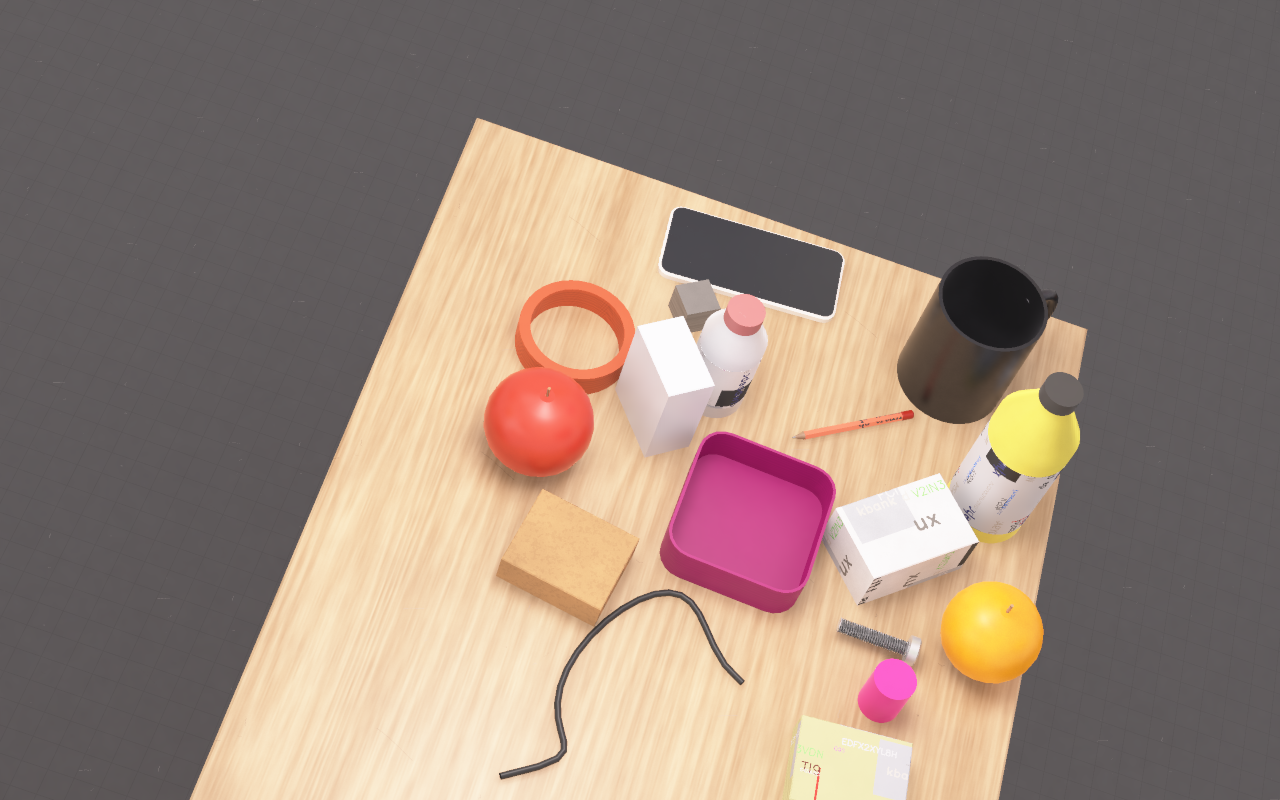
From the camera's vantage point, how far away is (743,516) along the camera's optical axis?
1.674 m

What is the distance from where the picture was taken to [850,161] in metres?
3.069

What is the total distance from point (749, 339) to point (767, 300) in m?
0.144

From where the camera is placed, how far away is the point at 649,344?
1630mm

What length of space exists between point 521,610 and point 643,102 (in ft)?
5.140

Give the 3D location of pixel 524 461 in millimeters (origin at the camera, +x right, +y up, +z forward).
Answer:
(-86, -46, 1611)

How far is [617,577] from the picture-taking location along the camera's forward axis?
1.594 metres

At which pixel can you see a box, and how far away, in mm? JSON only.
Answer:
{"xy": [567, 557], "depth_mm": 1595}

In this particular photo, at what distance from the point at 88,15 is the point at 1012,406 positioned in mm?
1760

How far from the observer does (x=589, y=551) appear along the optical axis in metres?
1.601

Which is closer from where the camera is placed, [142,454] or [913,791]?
[913,791]

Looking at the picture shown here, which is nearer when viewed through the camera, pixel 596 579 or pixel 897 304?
pixel 596 579

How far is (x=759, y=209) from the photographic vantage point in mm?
2991

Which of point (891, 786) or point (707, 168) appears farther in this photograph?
point (707, 168)

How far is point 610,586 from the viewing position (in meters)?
1.589

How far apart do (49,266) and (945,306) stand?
1378 millimetres

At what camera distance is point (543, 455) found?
160.6 centimetres

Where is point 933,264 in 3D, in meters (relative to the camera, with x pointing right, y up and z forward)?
(0.409, 0.189, 3.001)
